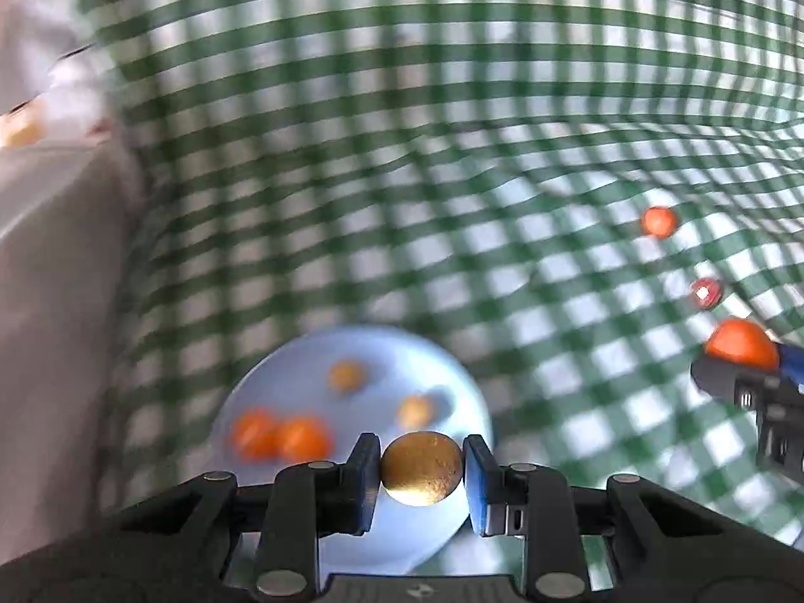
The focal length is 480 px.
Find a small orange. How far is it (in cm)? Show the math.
Location: (304, 438)
Edge pixels: (277, 442), (330, 434)
Size in the image = sqrt((330 - 277)^2 + (442 - 434)^2) = 54 px
True size ≈ 3.8 cm
Depth = focal length * true size / size in the image = 480 * 3.8 / 54 = 33.8 cm
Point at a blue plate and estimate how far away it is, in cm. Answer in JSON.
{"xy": [403, 363], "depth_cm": 37.8}
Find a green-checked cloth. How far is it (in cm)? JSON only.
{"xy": [424, 119], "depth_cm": 59.5}
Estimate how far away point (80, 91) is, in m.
0.399
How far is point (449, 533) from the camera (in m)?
0.285
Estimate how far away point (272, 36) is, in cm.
47.0
